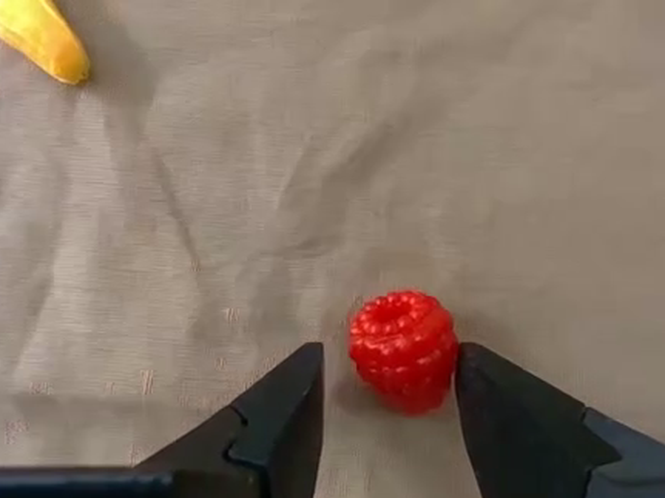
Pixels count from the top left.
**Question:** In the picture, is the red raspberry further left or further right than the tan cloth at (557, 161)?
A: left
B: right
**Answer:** A

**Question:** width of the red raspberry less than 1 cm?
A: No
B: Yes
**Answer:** A

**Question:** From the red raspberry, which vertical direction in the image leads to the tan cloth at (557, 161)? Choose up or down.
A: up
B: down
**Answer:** A

